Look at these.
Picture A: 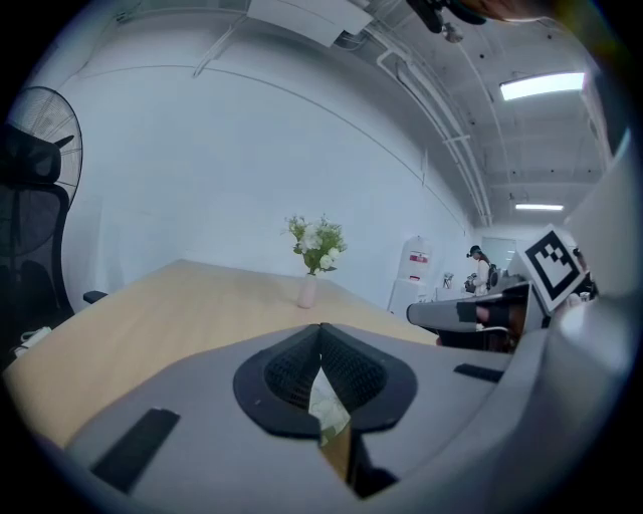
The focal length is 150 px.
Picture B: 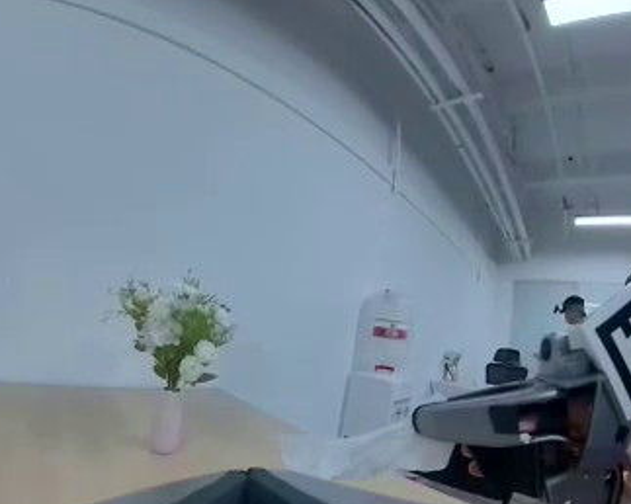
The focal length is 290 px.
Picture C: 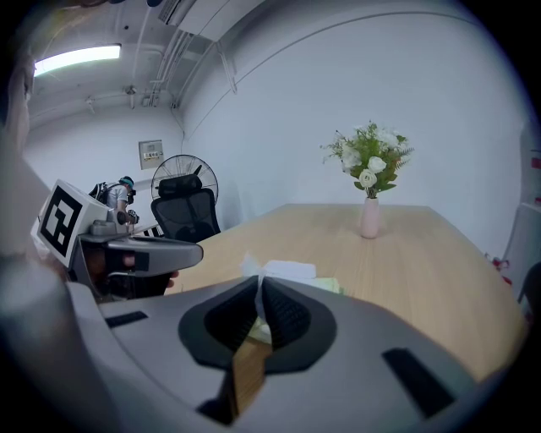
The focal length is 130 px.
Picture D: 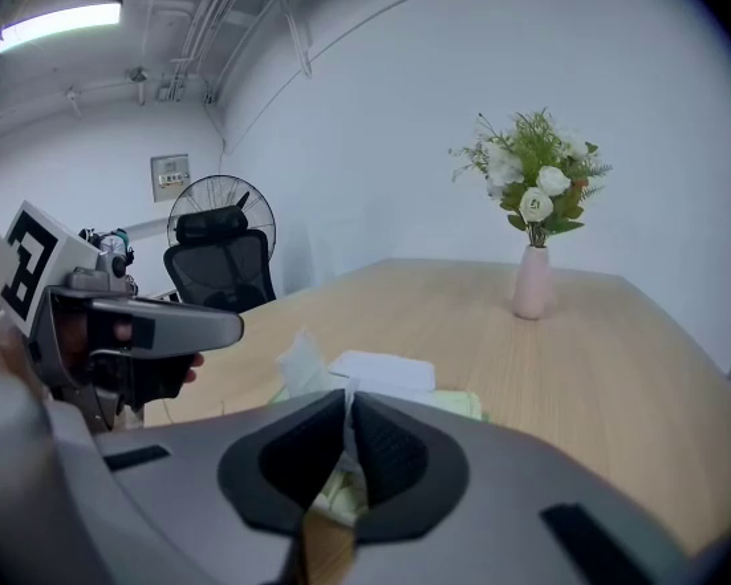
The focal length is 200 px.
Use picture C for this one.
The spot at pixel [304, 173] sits 0.899 metres from the camera.
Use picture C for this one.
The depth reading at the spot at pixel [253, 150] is 1.141 metres.
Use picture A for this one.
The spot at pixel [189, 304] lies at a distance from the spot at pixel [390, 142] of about 2.008 metres.
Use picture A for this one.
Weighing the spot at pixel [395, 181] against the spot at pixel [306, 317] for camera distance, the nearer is the spot at pixel [306, 317].
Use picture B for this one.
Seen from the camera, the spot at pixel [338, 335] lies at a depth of 1.562 metres.
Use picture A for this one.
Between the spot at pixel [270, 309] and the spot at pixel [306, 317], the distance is 0.116 metres.
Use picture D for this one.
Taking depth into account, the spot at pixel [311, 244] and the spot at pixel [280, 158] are 0.739 metres apart.
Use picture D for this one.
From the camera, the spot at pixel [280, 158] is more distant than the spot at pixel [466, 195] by 0.593 metres.
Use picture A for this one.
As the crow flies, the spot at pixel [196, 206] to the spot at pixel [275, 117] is 0.786 metres.
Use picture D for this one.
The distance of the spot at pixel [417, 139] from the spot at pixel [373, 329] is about 0.843 metres.
